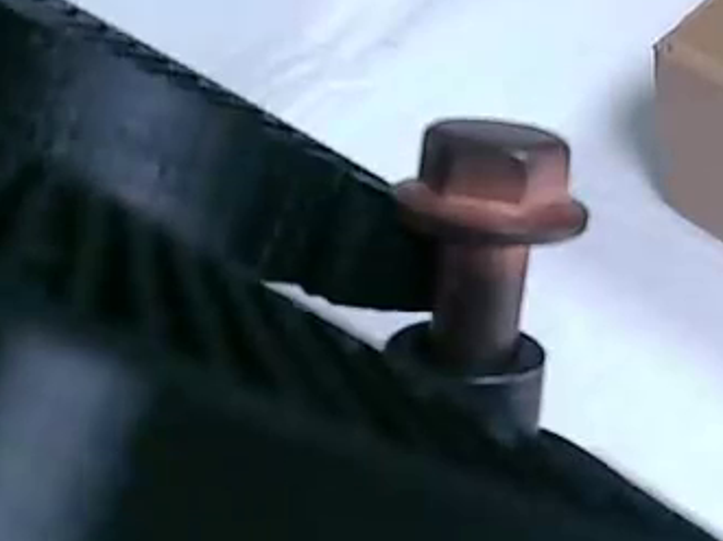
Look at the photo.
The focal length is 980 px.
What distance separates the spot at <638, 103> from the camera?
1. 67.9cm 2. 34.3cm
2
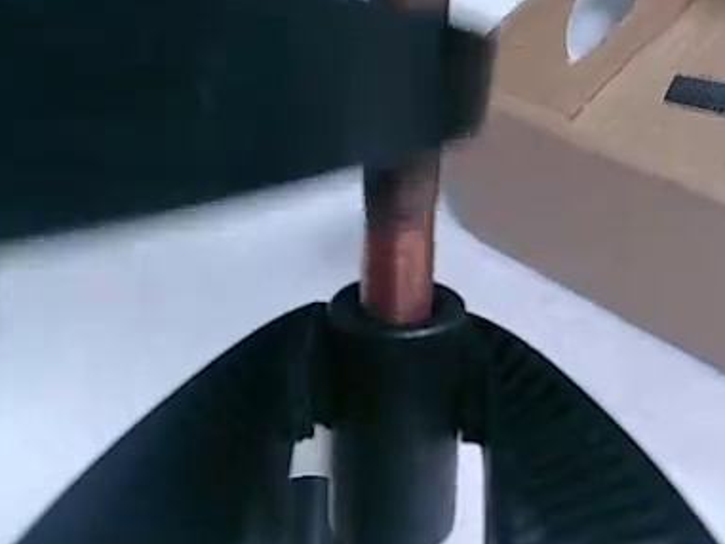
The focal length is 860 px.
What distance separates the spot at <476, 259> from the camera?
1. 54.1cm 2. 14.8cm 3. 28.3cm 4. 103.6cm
3
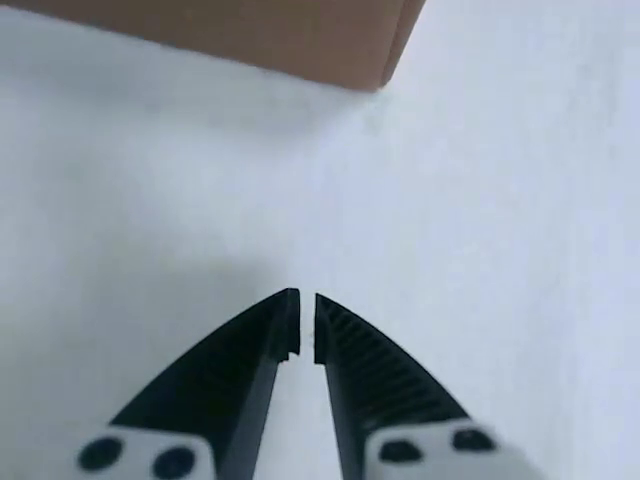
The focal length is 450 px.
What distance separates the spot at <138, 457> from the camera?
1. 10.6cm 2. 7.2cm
2
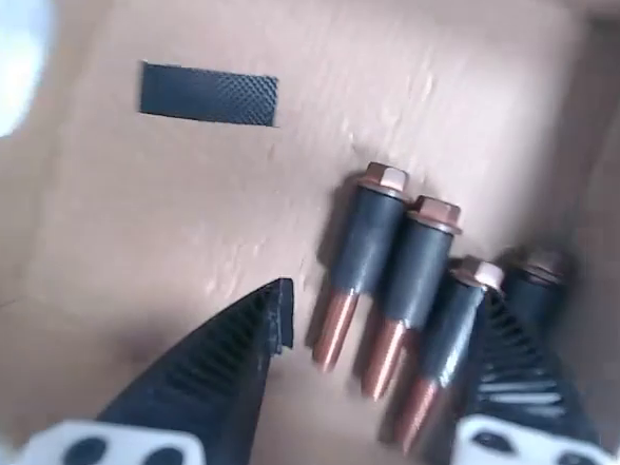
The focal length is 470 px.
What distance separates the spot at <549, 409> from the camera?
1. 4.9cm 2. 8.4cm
2
